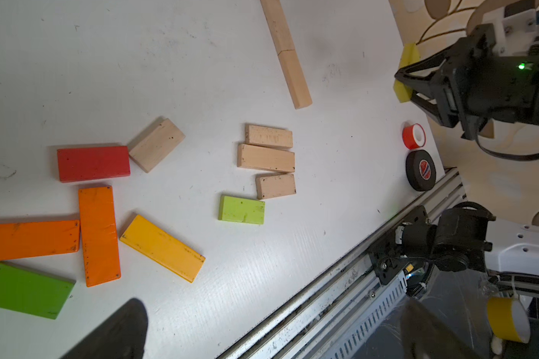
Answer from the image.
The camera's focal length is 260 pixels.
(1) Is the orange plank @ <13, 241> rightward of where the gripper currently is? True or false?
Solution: false
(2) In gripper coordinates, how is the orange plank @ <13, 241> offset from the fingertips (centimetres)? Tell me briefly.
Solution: You'd move 22.5 centimeters left, 6.4 centimeters down and 10.8 centimeters forward.
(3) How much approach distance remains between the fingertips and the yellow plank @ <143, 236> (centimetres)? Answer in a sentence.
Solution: Along the gripper's pointing direction, the yellow plank @ <143, 236> lies ahead of the fingertips by 14.8 centimeters.
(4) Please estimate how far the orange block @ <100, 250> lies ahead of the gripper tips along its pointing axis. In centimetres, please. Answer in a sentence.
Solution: To be level with the orange block @ <100, 250>, the gripper must still advance 12.7 centimeters.
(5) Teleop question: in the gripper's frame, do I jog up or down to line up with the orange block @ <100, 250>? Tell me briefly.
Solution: You'd move down.
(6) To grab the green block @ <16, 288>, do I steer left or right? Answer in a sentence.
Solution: From the hand's current position, the green block @ <16, 288> is to the left.
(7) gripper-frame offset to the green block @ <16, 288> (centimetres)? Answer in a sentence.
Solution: The gripper should go 21.9 centimeters left, 9.5 centimeters down and 8.8 centimeters forward.
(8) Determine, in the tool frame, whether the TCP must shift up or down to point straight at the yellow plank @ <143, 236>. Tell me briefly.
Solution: It's down in the gripper's frame.
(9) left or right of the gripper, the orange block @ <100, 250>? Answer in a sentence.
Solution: Compared with the jaws, the orange block @ <100, 250> is off to the left.
